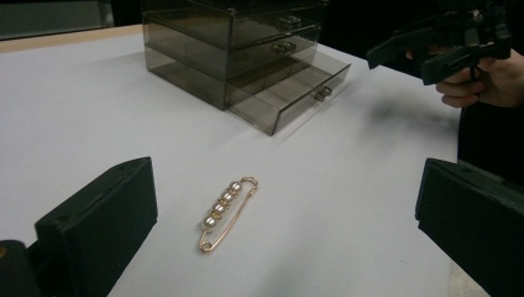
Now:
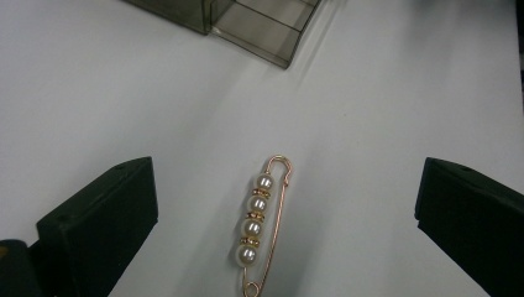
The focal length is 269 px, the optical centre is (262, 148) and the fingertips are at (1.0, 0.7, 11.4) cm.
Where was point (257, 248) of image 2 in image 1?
[218, 220]
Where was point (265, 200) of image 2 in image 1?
[233, 195]
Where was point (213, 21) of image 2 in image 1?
[230, 103]
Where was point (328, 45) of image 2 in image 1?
[305, 129]
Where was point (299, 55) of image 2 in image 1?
[283, 130]
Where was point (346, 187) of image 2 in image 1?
[296, 207]
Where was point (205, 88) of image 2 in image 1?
[213, 136]
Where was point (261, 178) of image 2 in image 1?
[233, 183]
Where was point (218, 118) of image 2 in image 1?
[215, 152]
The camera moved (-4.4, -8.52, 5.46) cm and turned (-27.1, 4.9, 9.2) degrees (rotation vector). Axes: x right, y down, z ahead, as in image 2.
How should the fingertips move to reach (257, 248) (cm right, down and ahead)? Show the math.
Match in image 1: (218, 220)
Lens distortion: small
Corrected for the turn = (218, 220) rotated by (27.1, -4.9, -9.2) degrees = (197, 99)
Parallax in y = 99 - 248 = -149 px
Pixels from centre = 99 - 148 = -49 px
Depth = (focal length * move down - pixels from centre * move ahead) / parallax = (269 * (-8.52) - (-49) * 5.46) / (-149) = (-2291.88 - (-267.54)) / (-149) = -2024.34 / (-149) = 13.6 cm
Right of the camera = (x - centre x) * depth / focal length = (257 - 262) * 13.6 / 269 = -0.3 cm
Down from the camera = (y - centre y) * depth / focal length = (248 - 148) * 13.6 / 269 = 5.1 cm
Offset = (right, down, depth) - fingertips = (-0.3, 5.1, 13.6) - (1.0, 0.7, 11.4) = (-1.3, 4.4, 2.2) cm
Would closing now pinch that exact spot? no
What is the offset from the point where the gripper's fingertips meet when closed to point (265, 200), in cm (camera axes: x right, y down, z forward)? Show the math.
Match in image 1: (233, 195)
Lens distortion: small
Corrected for the turn = (233, 195) rotated by (27.1, -4.9, -9.2) degrees = (206, 71)
Parallax in y = 71 - 200 = -129 px
Pixels from centre = 71 - 148 = -77 px
Depth = (focal length * move down - pixels from centre * move ahead) / parallax = (269 * (-8.52) - (-77) * 5.46) / (-129) = (-2291.88 - (-420.42)) / (-129) = -1871.46 / (-129) = 14.5 cm
Right of the camera = (x - centre x) * depth / focal length = (265 - 262) * 14.5 / 269 = 0.2 cm
Down from the camera = (y - centre y) * depth / focal length = (200 - 148) * 14.5 / 269 = 2.8 cm
Offset = (right, down, depth) - fingertips = (0.2, 2.8, 14.5) - (1.0, 0.7, 11.4) = (-0.8, 2.1, 3.1) cm
Would closing now pinch that exact spot? no
